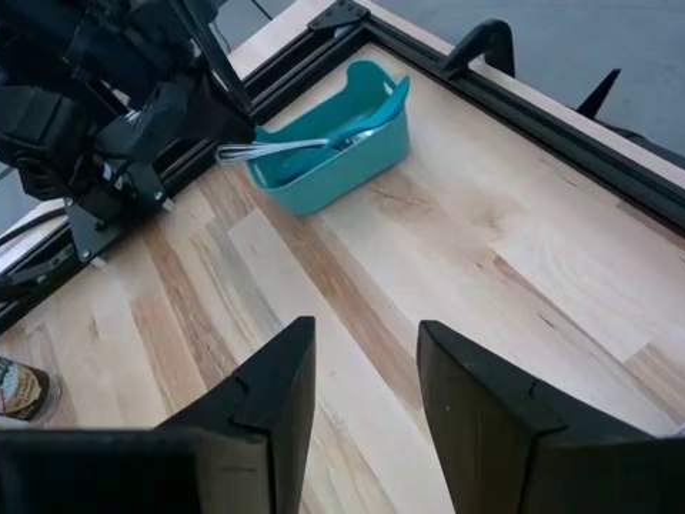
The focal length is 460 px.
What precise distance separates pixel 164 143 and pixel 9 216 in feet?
7.586

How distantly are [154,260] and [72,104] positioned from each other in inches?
6.92

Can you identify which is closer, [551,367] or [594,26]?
[551,367]

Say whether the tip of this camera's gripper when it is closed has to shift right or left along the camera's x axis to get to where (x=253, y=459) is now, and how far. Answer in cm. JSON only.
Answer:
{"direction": "left", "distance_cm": 1.6}

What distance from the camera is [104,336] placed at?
1.569 ft

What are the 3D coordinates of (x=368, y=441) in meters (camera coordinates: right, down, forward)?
(0.019, 0.134, 0.336)

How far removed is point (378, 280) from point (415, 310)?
0.044 meters

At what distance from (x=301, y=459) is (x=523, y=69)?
1771mm

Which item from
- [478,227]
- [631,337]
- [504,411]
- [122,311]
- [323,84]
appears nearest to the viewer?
[504,411]

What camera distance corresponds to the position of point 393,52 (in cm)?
53.4

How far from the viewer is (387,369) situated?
0.358 m

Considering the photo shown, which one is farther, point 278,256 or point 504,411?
point 278,256

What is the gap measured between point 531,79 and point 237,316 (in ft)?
4.914

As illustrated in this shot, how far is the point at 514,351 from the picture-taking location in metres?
0.332

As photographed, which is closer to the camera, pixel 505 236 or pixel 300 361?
pixel 300 361

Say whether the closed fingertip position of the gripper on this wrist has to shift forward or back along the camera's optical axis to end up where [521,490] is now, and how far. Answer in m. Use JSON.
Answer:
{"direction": "back", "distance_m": 0.048}

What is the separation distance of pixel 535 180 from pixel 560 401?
1.180ft

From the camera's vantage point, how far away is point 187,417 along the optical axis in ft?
0.198

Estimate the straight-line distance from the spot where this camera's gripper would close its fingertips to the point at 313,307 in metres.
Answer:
0.301

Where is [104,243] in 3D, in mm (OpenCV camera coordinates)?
(-273, -16, 520)

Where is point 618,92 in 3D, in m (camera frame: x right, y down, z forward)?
(0.835, -0.499, 1.427)

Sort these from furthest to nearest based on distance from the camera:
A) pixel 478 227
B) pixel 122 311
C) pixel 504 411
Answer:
pixel 122 311 → pixel 478 227 → pixel 504 411

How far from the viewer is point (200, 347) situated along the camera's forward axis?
16.90 inches

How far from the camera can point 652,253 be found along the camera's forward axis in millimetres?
332

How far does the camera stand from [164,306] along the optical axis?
470 mm

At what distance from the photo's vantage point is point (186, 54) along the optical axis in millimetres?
333

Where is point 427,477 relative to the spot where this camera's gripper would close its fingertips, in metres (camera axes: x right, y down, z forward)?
(0.050, 0.129, 0.202)
